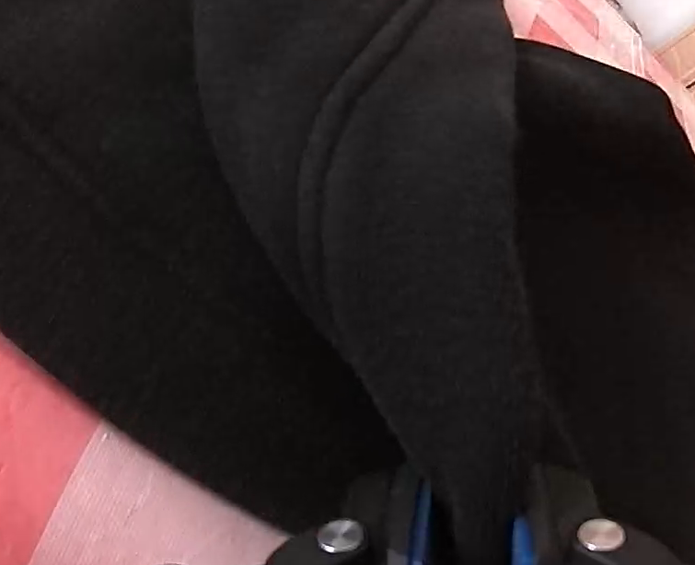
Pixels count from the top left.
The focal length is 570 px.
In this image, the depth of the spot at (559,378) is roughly 15.8 cm.
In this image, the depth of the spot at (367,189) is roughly 11.3 cm.
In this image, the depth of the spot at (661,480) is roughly 16.1 cm.
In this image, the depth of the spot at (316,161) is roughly 11.6 cm.
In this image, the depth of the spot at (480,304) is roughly 10.7 cm.
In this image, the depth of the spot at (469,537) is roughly 9.6 cm.
